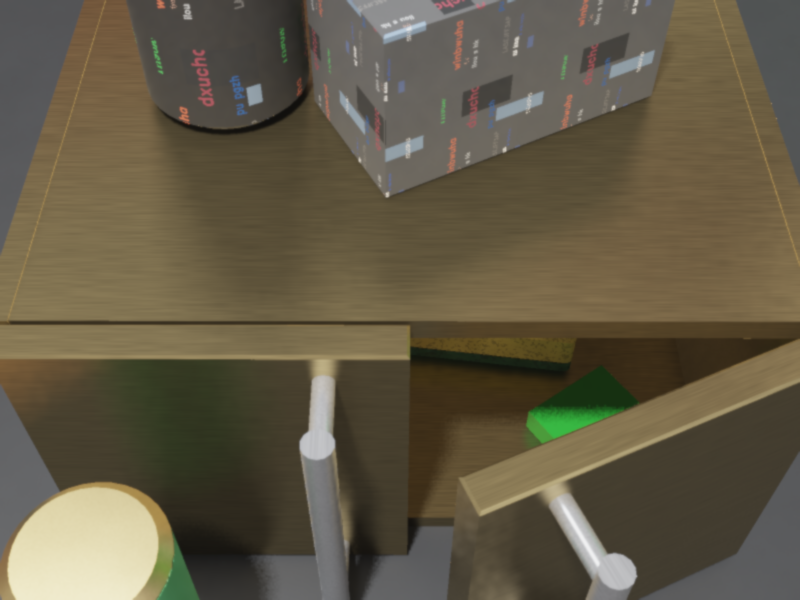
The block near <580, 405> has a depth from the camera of 0.47 metres.
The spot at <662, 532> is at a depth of 0.38 metres.
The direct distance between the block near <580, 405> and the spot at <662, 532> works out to 0.10 metres.
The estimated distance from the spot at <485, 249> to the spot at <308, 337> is 0.07 metres.
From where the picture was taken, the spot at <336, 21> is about 0.35 metres away.
